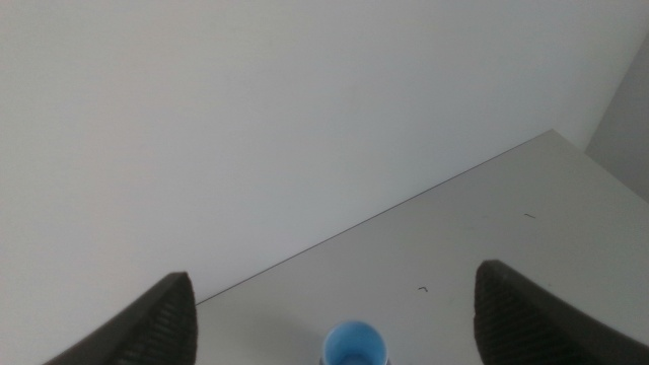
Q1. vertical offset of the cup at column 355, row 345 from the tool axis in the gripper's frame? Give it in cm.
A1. Down by 29.6 cm.

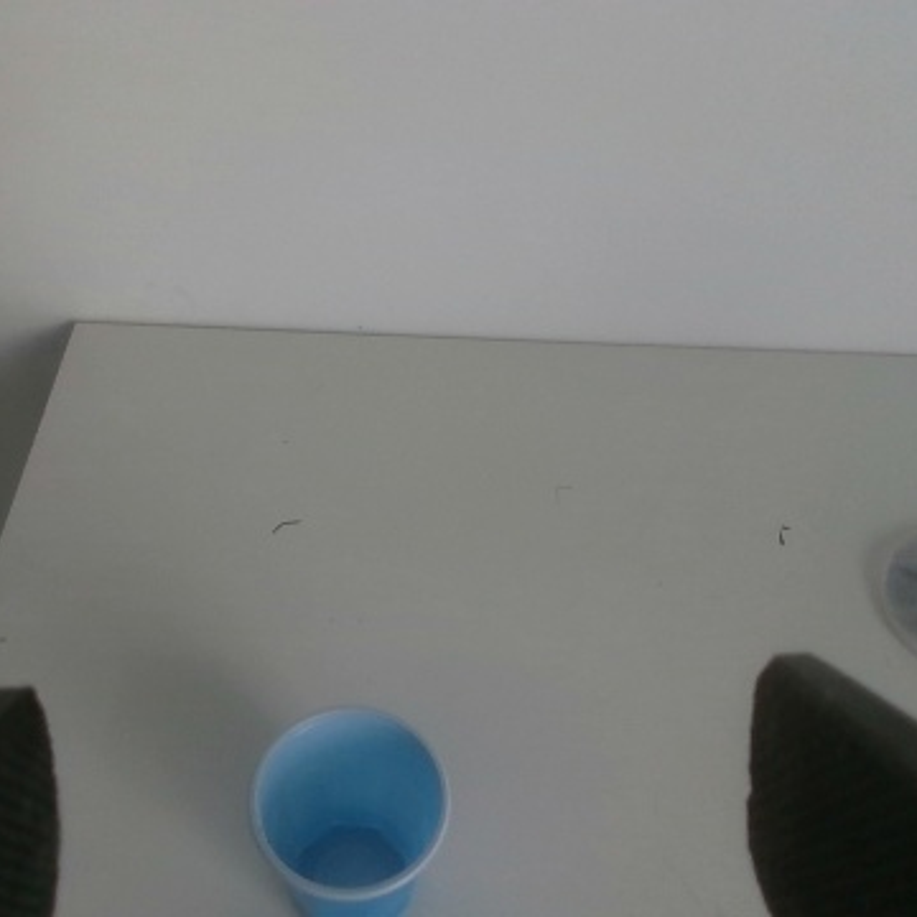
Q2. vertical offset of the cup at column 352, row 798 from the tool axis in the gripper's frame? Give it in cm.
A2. Down by 22.5 cm.

